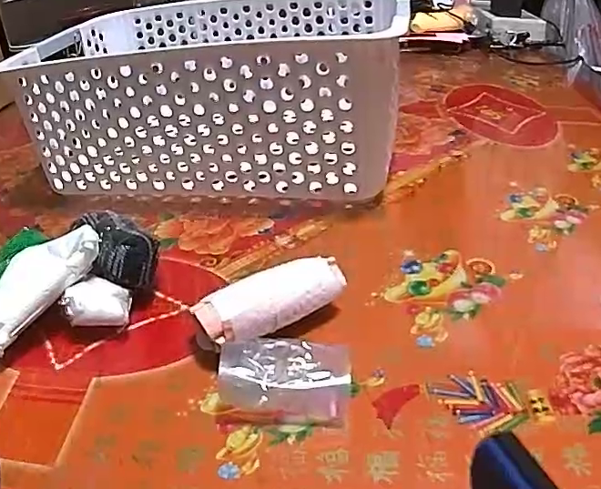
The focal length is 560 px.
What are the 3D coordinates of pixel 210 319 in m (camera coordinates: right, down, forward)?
(-0.041, 0.035, 0.256)

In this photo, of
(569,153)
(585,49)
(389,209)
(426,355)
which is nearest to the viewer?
(426,355)

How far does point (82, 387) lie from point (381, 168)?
231mm

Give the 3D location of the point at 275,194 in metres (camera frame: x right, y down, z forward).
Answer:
(-0.017, -0.034, 0.380)

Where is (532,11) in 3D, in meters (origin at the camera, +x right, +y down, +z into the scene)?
(0.467, -0.459, 0.974)

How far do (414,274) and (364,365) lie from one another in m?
0.078

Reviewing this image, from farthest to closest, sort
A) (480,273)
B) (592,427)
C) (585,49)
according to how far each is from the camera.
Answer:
(585,49), (480,273), (592,427)

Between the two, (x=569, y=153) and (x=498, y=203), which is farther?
(x=569, y=153)

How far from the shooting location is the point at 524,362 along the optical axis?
0.839 feet

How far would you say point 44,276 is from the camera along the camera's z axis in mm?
277

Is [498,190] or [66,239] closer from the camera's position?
[66,239]

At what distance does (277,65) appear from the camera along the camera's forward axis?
318 mm

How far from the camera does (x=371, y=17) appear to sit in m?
0.477

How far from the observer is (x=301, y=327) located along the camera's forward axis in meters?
0.289

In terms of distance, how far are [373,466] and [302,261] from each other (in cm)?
11.1

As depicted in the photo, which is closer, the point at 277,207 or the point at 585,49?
the point at 277,207

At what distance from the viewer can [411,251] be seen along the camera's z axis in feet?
1.114

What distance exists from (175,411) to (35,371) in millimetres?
88

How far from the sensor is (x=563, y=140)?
1.540ft

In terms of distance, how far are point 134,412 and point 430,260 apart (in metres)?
0.190

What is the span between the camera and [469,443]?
220 mm

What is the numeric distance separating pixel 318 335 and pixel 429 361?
0.191 ft

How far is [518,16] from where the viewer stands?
30.54 inches
